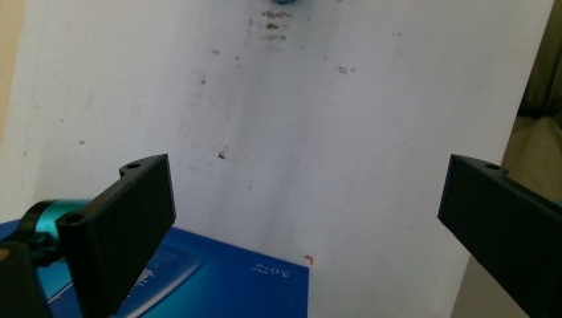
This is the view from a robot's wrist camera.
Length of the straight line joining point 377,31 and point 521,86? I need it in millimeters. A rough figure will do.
139 mm
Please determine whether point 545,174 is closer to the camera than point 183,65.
nope
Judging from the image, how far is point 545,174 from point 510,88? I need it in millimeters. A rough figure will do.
183 mm
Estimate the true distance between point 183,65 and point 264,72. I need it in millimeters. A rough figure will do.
83 mm
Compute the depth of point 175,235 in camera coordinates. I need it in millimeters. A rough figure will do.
289 mm
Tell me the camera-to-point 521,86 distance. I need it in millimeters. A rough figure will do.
258 mm
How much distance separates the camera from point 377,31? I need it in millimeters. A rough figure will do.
266 mm
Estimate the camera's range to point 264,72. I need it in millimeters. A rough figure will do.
280 mm
